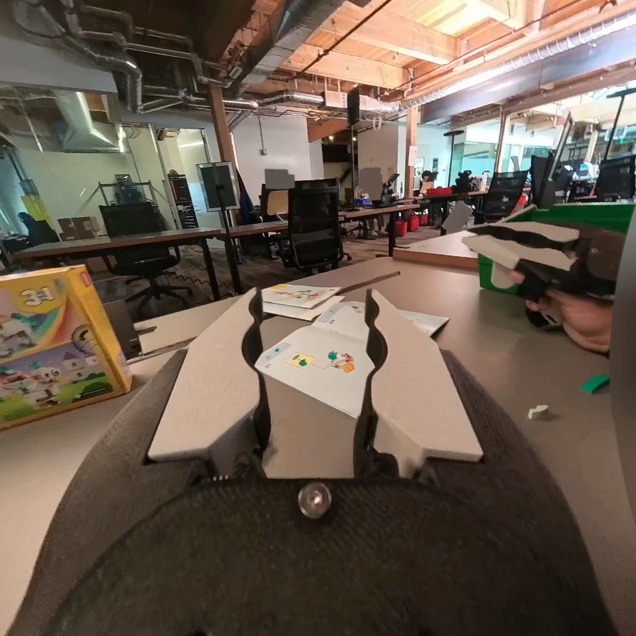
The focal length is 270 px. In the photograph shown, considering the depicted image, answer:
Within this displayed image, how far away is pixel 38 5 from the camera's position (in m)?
2.666

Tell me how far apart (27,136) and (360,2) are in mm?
5233

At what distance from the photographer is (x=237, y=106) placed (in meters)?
4.636

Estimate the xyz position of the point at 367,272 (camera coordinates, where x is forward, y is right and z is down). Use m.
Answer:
(0.694, 0.130, -0.118)

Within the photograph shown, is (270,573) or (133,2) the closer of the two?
(270,573)

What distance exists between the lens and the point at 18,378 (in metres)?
0.253

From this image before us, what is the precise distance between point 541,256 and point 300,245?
203.1 centimetres

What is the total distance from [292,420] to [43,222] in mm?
6213

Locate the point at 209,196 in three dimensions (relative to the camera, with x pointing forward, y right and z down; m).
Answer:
(1.916, -0.781, -0.872)

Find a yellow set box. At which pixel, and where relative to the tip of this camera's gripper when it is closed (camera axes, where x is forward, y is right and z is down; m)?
[58, 344], offset (0.106, -0.251, 0.041)

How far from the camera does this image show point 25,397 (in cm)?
26.1

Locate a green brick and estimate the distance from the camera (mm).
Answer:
[593,382], 243 mm

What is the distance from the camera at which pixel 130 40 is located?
139.21 inches

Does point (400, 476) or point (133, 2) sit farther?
point (133, 2)

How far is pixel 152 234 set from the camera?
2239mm

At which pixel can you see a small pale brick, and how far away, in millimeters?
(537, 411), 218 millimeters

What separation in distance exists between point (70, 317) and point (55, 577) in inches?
11.42

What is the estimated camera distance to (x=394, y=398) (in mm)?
75

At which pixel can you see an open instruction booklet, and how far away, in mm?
(309, 371), 306 mm

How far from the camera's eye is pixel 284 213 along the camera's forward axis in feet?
9.261

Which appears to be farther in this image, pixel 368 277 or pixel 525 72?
pixel 525 72
